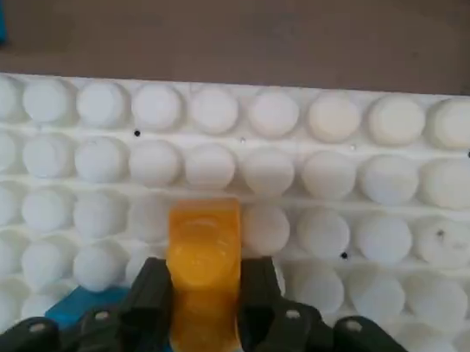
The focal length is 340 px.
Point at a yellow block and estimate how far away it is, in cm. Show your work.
Location: (204, 281)
Edges: (171, 282), (239, 282)
Size in the image = 239 − 171 = 68 px
Actual size ≈ 2.5 cm
Distance = focal length × actual size / size in the image = 340 × 2.5 / 68 = 12.5 cm
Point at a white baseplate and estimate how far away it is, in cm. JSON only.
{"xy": [383, 183], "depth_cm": 17.1}
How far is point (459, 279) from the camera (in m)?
0.17
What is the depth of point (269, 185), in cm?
17.7
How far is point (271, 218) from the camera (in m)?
0.18
